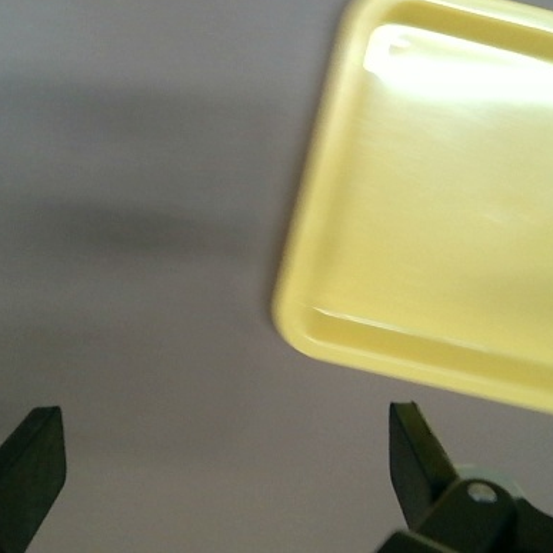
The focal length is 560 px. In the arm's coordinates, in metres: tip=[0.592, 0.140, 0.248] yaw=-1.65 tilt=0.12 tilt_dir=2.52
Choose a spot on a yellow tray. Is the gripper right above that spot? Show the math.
Yellow tray: pixel (503, 237)
Going straight down, the gripper lands at: (266, 219)
Error right in the image ≈ 0.173 m
Error up in the image ≈ -0.014 m
Image right, in the arm's axes = (cos(yaw), sin(yaw)) = (cos(-1.65), sin(-1.65)) = (-0.079, -0.997)
Image up, in the arm's axes = (-sin(yaw), cos(yaw)) = (0.997, -0.079)
Move = error right * image right + error up * image up = 0.173 * (-0.079, -0.997) + (-0.014) * (0.997, -0.079) = (-0.028, -0.171) m
Goal = tip + move = (0.592, 0.140) + (-0.028, -0.171) = (0.564, -0.031) m
Distance to move = sqrt((-0.028)^2 + (-0.171)^2) = 0.173 m
Lined up (within 0.02 m)? 0.173 >= 0.02, so no
